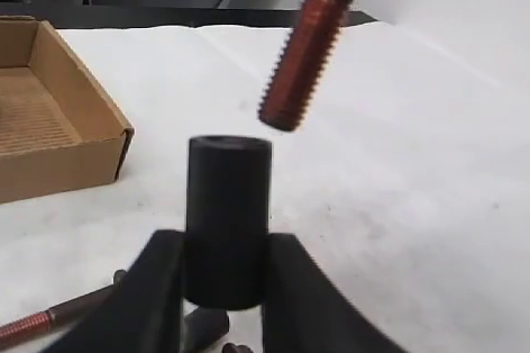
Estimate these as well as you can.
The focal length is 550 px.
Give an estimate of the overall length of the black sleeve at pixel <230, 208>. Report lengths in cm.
~3.5 centimeters
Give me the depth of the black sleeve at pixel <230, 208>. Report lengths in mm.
~112 millimeters
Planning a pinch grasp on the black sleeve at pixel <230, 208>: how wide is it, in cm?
~1.7 centimeters
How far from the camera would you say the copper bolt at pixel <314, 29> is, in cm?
~9.9 centimeters
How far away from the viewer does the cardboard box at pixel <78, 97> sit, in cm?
~38.2 centimeters
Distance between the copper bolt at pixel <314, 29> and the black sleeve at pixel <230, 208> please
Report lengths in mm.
~39 millimeters
